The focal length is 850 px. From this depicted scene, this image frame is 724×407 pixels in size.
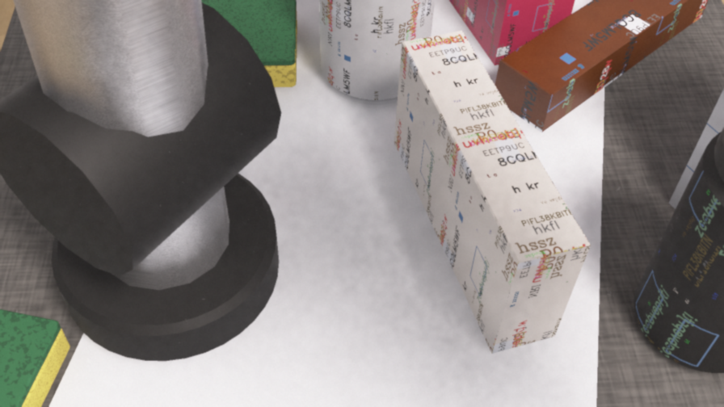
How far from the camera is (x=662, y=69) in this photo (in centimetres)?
63.2

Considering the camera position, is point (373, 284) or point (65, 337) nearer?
point (65, 337)

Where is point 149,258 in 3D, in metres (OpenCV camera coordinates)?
(-0.108, 0.028, 0.430)

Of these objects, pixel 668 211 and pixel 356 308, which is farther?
pixel 668 211

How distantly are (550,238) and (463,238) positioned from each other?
7.1 centimetres

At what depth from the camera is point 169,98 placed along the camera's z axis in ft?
1.17

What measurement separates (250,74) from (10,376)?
7.78 inches

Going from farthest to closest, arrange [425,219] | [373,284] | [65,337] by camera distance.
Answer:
[425,219] > [373,284] > [65,337]

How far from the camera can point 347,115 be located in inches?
23.19

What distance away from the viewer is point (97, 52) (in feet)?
1.06

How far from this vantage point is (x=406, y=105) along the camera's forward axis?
525 millimetres

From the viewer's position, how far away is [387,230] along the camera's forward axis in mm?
526

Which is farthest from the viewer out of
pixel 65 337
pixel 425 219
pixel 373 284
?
pixel 425 219

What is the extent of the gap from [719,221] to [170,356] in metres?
0.29

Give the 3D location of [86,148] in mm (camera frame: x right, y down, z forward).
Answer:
(-114, -22, 349)

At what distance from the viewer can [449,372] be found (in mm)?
465

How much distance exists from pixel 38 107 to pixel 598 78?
388mm

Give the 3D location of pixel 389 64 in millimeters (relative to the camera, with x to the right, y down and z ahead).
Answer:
(19, -93, 567)

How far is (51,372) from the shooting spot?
452 mm

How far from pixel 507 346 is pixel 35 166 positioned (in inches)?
10.37

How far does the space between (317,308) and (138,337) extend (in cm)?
10.3

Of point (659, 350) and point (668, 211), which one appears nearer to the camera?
point (659, 350)

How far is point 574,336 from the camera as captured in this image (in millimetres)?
482
